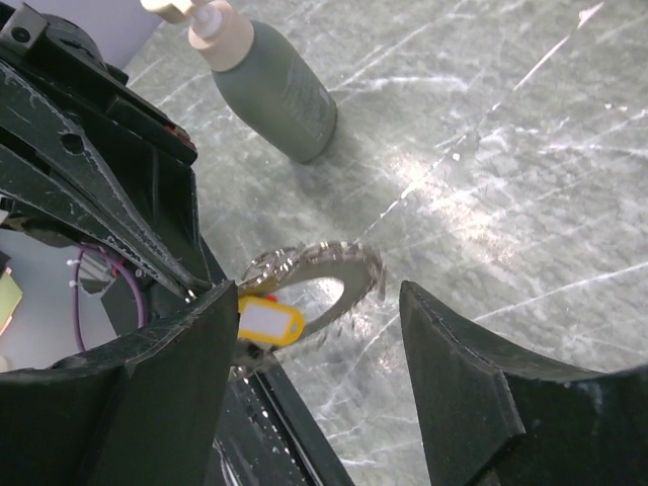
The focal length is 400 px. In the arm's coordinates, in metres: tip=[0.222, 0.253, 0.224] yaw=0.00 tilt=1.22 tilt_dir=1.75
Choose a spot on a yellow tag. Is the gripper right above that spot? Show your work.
Yellow tag: at (270, 323)
Going straight down, the gripper lands at: (437, 331)
Error right in the picture ≈ -0.049 m
Error up in the picture ≈ -0.007 m, ignoring height (the point only appears above the landing spot because of the viewpoint)
Picture right, in the arm's axes = (cos(yaw), sin(yaw)) = (cos(0.00), sin(0.00)) = (1.000, 0.000)
Picture up, in the arm's axes = (-sin(yaw), cos(yaw)) = (0.000, 1.000)
Move = error right · picture right + error up · picture up = -0.049 · (1.000, 0.000) + (-0.007) · (0.000, 1.000) = (-0.049, -0.007) m
New position = tip + move = (0.222, 0.253) + (-0.049, -0.007) = (0.173, 0.246) m
Length of the move = √((-0.049)² + (-0.007)²) = 0.049 m
Lined up (within 0.02 m)? 0.049 ≥ 0.02, so no
